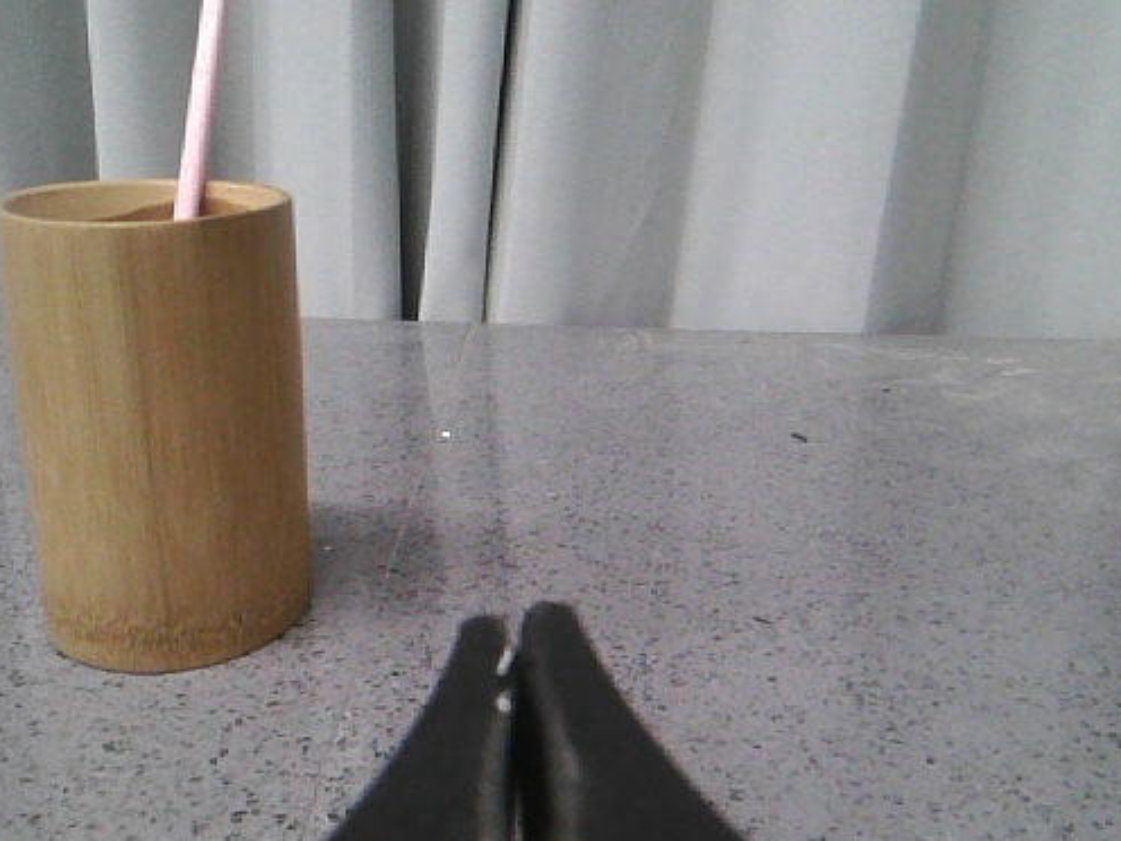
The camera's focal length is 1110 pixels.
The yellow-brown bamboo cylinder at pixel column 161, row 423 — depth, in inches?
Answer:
It's about 11.5 in away.
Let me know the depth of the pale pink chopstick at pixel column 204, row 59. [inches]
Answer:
Roughly 14.0 in from the viewpoint.
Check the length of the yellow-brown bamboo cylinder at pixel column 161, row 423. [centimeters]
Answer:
Maybe 14.9 cm.
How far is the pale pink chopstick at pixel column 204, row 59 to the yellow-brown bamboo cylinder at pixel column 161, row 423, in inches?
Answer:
It comes to 5.1 in.
